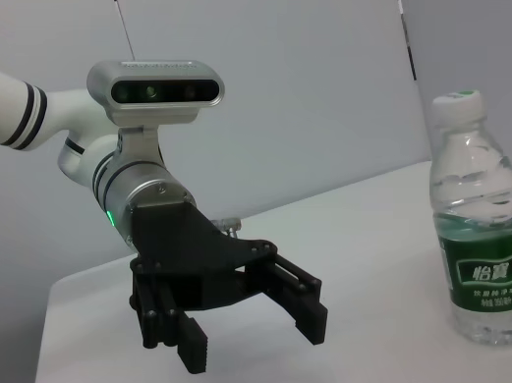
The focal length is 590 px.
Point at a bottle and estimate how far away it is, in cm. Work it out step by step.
Pixel: (474, 178)
Edges: (474, 90), (474, 340)
Size in the image = 340 - 90 = 250 px
Actual size: about 18.0 cm
Depth = focal length * actual size / size in the image = 590 * 18.0 / 250 = 42.5 cm
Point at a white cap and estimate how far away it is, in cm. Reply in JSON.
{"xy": [456, 109], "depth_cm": 39.8}
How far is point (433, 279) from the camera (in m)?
0.553
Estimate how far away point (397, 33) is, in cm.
89.1
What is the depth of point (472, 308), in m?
0.417
